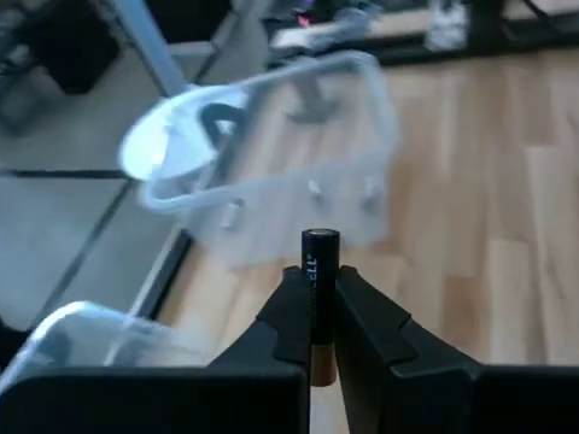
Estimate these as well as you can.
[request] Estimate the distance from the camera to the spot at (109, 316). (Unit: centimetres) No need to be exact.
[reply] 31 centimetres.
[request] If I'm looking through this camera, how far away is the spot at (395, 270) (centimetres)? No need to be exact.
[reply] 43 centimetres.
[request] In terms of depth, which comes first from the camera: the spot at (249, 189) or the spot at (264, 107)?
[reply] The spot at (249, 189).
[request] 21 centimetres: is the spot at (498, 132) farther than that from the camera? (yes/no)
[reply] Yes.
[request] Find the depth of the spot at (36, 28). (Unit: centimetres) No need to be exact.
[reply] 272 centimetres.
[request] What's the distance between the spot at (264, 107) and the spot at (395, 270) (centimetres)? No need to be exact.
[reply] 40 centimetres.
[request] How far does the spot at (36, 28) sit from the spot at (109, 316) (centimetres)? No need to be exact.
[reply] 323 centimetres.
